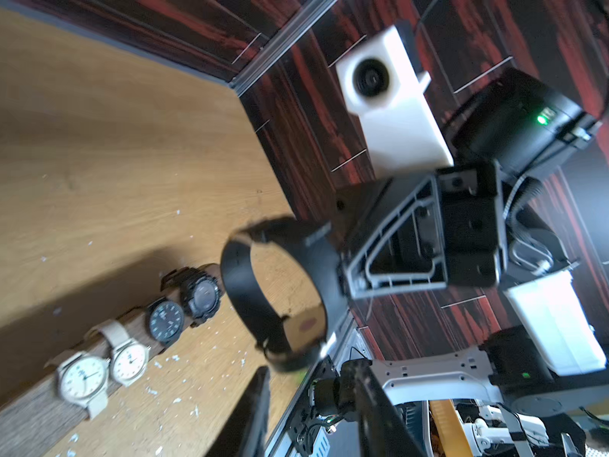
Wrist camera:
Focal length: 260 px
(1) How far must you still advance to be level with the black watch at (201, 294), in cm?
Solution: 18.6 cm.
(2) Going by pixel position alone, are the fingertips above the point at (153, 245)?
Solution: No.
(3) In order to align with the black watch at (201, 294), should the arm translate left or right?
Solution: Left.
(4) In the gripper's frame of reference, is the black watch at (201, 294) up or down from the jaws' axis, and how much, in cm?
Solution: Down: 11.9 cm.
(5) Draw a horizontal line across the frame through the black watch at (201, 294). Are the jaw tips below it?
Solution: Yes.
